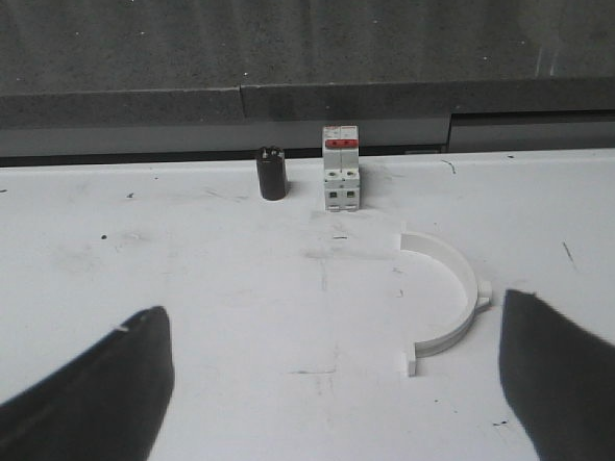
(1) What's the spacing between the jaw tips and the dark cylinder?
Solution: 40.7 cm
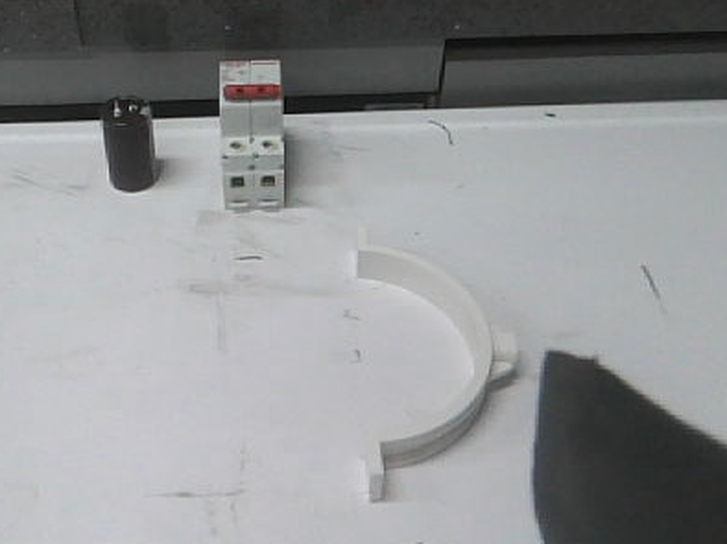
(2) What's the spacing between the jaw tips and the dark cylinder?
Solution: 40.8 cm
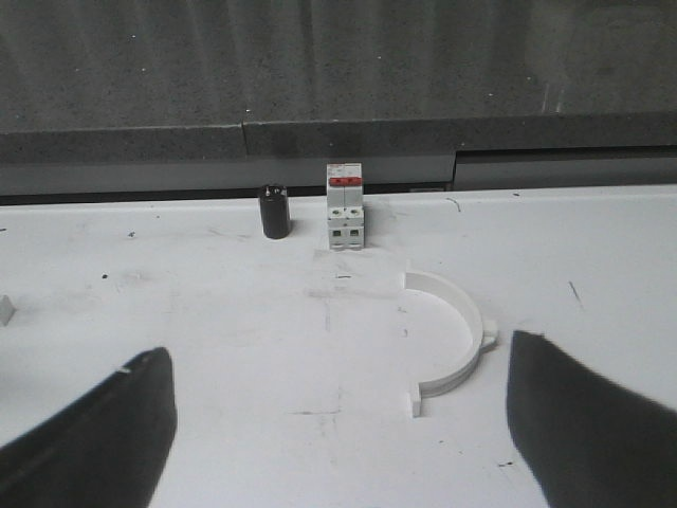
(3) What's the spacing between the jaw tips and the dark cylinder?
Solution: 40.9 cm
